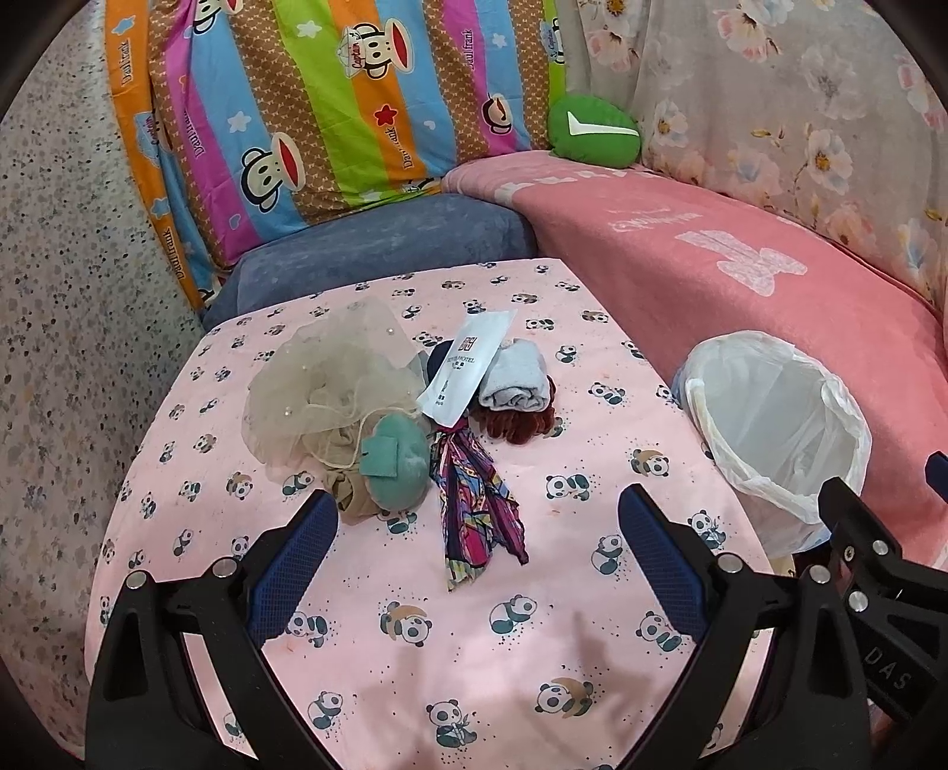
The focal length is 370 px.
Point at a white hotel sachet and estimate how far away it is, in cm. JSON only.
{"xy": [468, 368], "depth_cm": 29.5}
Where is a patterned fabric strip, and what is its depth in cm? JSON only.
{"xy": [477, 504], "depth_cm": 25.8}
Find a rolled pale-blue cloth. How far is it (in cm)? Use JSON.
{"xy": [516, 379], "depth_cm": 28.2}
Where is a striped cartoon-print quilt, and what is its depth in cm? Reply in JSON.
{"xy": [332, 107], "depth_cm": 70.9}
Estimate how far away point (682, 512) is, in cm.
24.2
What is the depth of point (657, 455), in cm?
28.5
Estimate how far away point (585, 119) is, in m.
1.02
